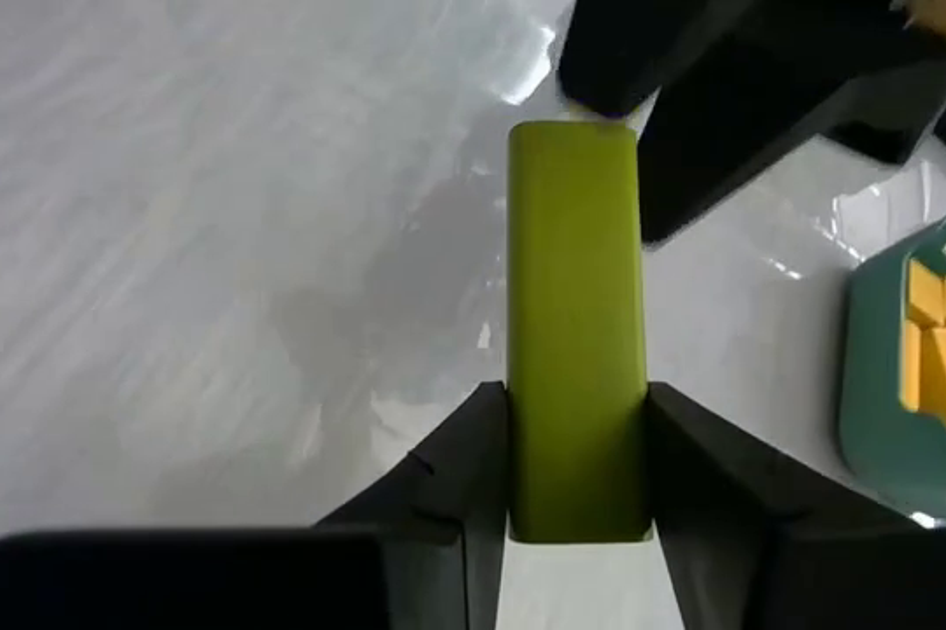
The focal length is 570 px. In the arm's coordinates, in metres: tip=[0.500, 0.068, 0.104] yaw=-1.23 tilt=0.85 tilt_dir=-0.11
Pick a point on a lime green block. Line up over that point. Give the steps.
Lime green block: at (575, 324)
Where the gripper would land: (569, 413)
Offset right in the image ≈ -0.007 m
Offset up in the image ≈ 0.012 m
Image right, in the arm's axes = (cos(yaw), sin(yaw)) = (cos(-1.23), sin(-1.23)) = (0.334, -0.942)
Image up, in the arm's axes = (-sin(yaw), cos(yaw)) = (0.942, 0.334)
Move = offset right · image right + offset up · image up = -0.007 · (0.334, -0.942) + 0.012 · (0.942, 0.334) = (0.009, 0.011) m
New position = tip + move = (0.500, 0.068) + (0.009, 0.011) = (0.509, 0.079) m
Length of the move = √(0.009² + 0.011²) = 0.014 m
Lined up before moving (within 0.02 m)? 0.014 < 0.02, so yes
